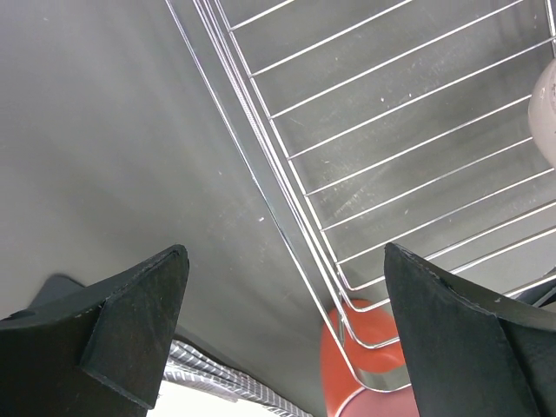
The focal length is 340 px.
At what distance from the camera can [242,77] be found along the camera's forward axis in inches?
9.48

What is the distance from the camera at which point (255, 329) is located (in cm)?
30.5

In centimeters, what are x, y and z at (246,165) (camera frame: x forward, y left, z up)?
(26.0, 2.8, 3.3)

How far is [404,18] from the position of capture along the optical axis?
0.23 metres

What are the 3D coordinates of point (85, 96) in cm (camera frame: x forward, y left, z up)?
(23.8, 13.9, 7.9)

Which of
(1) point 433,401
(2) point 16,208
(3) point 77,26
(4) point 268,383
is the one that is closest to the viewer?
(1) point 433,401

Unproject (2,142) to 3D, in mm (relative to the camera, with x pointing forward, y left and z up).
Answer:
(243, 203, 49)

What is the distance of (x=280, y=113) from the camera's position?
0.819 feet

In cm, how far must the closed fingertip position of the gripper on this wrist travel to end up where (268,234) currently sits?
13.0

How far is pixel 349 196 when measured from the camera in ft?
0.90

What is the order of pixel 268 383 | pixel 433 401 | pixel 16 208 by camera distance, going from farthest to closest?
pixel 268 383
pixel 16 208
pixel 433 401

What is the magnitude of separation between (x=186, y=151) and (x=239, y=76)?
6.7cm

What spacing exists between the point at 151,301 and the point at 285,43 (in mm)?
198

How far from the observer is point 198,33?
23.0 centimetres

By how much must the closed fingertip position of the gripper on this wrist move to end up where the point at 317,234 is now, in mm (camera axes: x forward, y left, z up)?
(132, -28, -2)

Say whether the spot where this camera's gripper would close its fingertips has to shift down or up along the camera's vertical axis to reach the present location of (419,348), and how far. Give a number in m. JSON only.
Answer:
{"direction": "down", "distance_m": 0.026}

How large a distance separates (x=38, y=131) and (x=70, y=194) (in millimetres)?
49

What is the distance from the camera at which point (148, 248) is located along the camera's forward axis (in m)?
0.28

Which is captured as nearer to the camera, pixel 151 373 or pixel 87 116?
pixel 151 373

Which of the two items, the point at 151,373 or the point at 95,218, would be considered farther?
the point at 95,218

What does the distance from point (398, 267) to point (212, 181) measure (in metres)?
0.17

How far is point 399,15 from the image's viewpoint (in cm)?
23.4

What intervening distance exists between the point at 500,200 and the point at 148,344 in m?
0.29

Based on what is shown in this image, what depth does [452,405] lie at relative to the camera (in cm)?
8.8

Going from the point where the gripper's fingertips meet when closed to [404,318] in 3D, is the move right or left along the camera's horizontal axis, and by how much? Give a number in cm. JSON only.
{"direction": "right", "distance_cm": 4.3}

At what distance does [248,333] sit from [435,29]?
285 mm

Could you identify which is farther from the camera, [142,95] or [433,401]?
[142,95]
